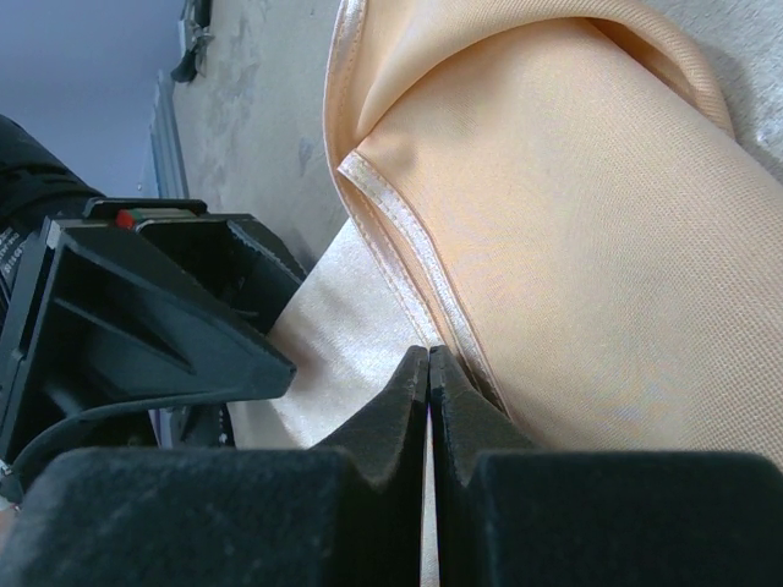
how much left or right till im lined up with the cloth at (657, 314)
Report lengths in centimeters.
Right: 4.2cm
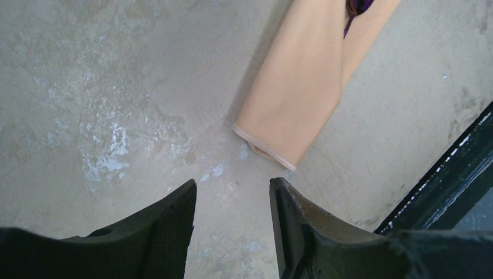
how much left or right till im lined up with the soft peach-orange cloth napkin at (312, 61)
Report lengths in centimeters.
Right: 7.3cm
